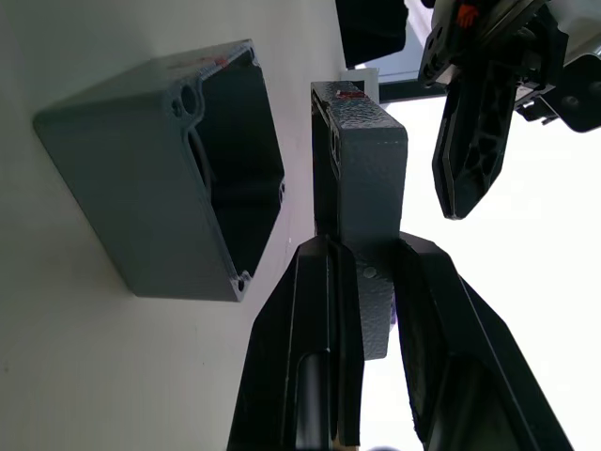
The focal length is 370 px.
Q1. camera to the lid seen at x=368, y=178 distance pls
Report lengths in cm.
A1. 8.4 cm

Q2. If you measured from the camera, how much farther would the point at x=85, y=276 be than the point at x=454, y=292? Report lengths in cm.
A2. 3.5 cm

Q3. Depth order question: does the point at x=160, y=268 come after the point at x=343, y=269 going away from the camera?
A3. yes

Q4. Tell me how far into the scene the point at x=36, y=111 sits, measured from the camera. Report lengths in cm.
A4. 9.0 cm

Q5. Looking at this photo, what's the depth of the point at x=395, y=250? Report lengths in cm.
A5. 9.1 cm

Q6. what depth is the point at x=357, y=205 at
Report lengths in cm.
A6. 8.7 cm

